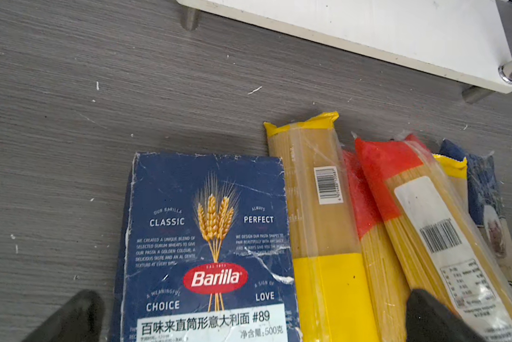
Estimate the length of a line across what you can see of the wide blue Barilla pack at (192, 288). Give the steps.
Actual span ≈ 14.1 cm
Opposite edges: (115, 288), (295, 288)
Span in pixels = 295 - 115 = 180 px
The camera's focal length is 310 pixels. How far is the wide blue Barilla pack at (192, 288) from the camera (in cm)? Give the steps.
Distance from the camera = focal length * actual span / span in pixels = 310 * 14.1 / 180 = 24.3 cm
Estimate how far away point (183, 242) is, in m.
0.250
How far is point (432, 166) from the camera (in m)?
0.312
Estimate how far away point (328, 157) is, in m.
0.348
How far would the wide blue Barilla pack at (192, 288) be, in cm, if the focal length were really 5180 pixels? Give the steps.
Distance from the camera = focal length * actual span / span in pixels = 5180 * 14.1 / 180 = 405.8 cm
